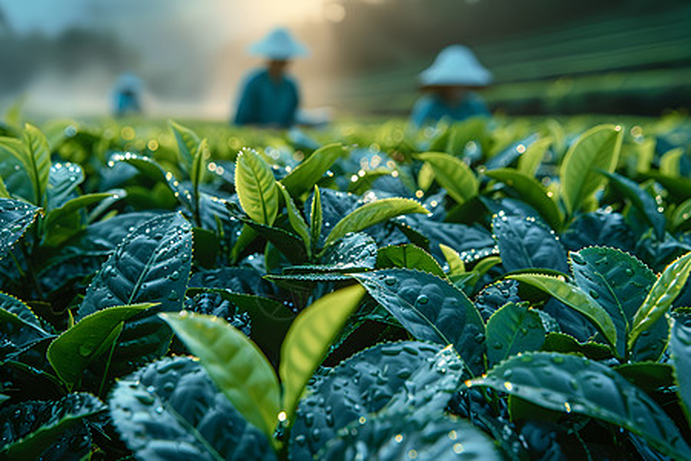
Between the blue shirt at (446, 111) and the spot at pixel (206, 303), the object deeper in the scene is the blue shirt at (446, 111).
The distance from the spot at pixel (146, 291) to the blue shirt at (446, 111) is 3.3 m.
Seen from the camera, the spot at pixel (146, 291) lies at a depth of 2.0 m.
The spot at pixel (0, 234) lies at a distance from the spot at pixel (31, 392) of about 0.4 m.
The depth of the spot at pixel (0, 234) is 2.0 m.
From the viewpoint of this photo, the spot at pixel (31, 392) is 2.0 m away.
